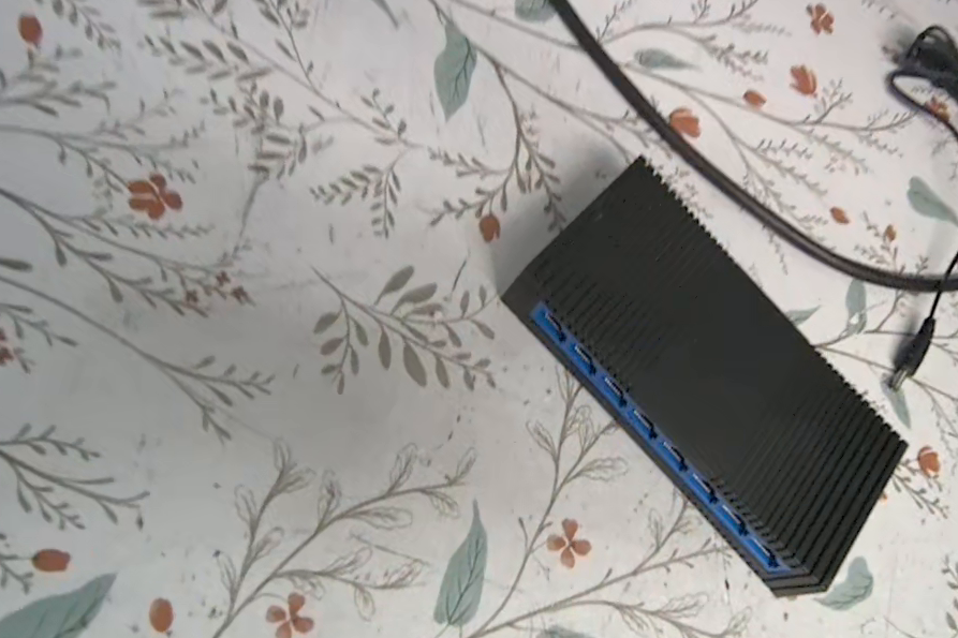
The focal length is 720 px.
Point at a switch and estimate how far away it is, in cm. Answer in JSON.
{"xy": [705, 379], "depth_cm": 24.4}
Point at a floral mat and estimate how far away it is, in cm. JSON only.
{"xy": [83, 263], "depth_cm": 21.5}
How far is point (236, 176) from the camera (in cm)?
23.7
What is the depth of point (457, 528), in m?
0.229
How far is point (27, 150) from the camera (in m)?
0.218
